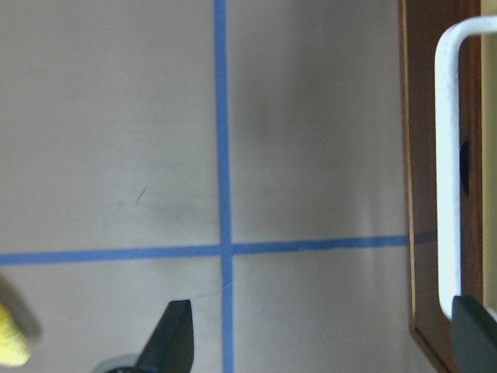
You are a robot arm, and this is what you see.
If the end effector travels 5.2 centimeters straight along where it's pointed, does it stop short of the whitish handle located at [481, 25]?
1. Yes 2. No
1
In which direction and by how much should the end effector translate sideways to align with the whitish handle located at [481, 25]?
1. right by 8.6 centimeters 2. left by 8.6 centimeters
1
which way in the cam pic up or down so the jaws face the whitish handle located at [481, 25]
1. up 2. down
1
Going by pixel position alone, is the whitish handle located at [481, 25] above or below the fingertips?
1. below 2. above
2
